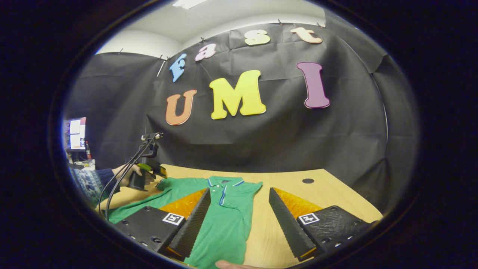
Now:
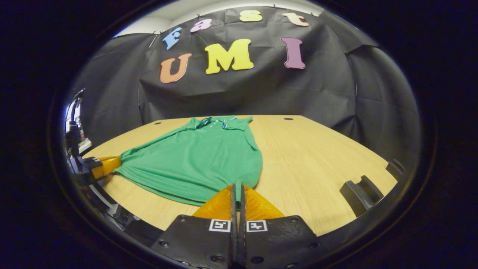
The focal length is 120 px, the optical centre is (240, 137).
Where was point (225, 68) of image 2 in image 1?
[233, 112]
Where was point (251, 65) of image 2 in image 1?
[263, 109]
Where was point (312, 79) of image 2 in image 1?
[338, 119]
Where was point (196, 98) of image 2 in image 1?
[202, 148]
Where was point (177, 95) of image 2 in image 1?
[182, 141]
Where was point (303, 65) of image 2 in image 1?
[327, 102]
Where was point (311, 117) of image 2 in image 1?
[336, 171]
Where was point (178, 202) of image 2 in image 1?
out of view
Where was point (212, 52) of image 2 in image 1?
[217, 90]
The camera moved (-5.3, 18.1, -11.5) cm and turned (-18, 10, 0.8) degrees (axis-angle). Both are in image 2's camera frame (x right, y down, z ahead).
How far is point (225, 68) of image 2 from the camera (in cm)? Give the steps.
In image 1: (233, 112)
Lens distortion: too large to triangulate
Depth ≈ 69.4 cm
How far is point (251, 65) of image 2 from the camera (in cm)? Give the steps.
In image 1: (263, 109)
Lens distortion: too large to triangulate
Depth ≈ 66.0 cm
